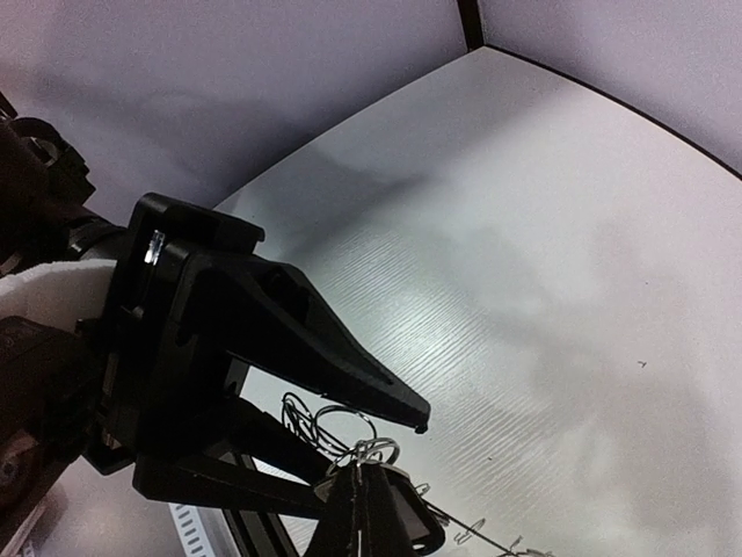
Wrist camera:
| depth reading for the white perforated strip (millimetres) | 351 |
